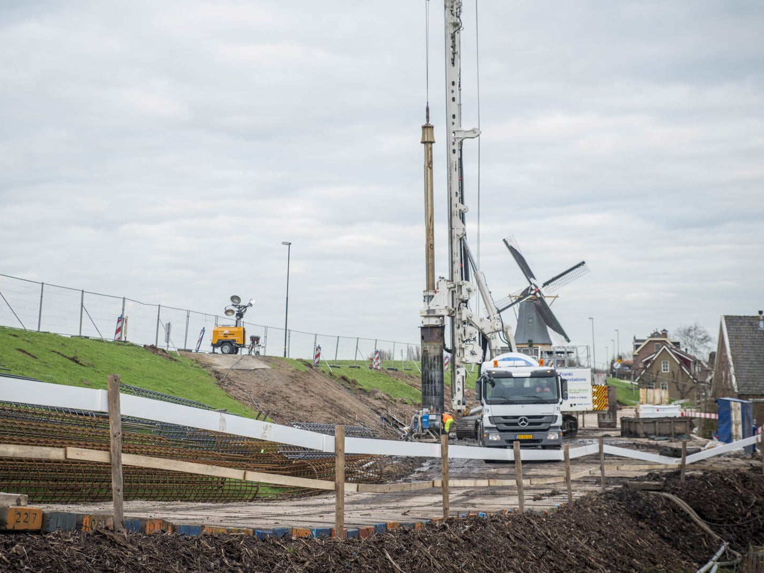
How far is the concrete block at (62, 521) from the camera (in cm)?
575.0
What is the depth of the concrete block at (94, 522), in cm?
596.5
